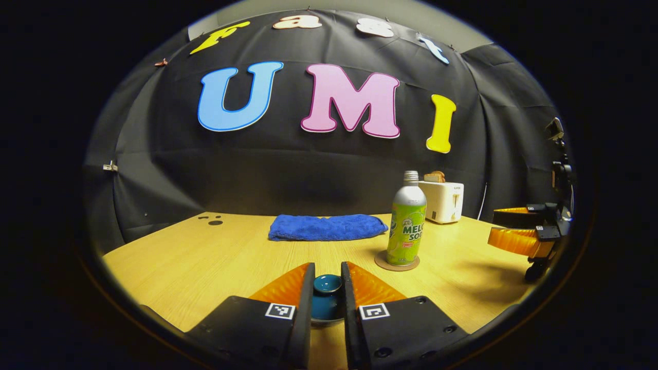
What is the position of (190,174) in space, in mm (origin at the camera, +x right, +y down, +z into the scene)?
(-560, -71, 495)

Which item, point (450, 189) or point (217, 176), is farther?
point (217, 176)

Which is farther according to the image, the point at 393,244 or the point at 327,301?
the point at 393,244

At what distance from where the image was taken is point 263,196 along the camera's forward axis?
1.892ft

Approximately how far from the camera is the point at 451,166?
587mm

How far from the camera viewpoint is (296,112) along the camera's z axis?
0.50 m

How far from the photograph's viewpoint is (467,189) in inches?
23.73

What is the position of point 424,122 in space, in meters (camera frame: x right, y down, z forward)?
(0.398, -0.322, 0.543)

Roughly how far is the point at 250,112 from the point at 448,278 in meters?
0.73

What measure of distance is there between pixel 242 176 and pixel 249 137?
16.0 centimetres

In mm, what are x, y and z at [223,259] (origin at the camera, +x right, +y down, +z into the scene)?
(-219, 163, 264)

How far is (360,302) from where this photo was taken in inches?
2.92

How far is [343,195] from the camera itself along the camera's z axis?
0.61m

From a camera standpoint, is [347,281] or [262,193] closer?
[347,281]

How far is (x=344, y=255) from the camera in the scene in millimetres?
332

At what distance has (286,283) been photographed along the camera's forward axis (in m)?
0.10

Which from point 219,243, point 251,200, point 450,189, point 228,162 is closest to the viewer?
point 219,243

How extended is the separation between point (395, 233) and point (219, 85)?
77.8 centimetres

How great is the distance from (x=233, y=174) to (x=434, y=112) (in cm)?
87.2

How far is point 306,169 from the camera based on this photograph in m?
0.56

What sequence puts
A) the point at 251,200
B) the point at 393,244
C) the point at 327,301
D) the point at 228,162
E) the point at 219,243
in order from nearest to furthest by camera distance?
the point at 327,301
the point at 393,244
the point at 219,243
the point at 228,162
the point at 251,200

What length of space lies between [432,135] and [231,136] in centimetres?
78.5

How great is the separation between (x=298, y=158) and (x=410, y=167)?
442mm
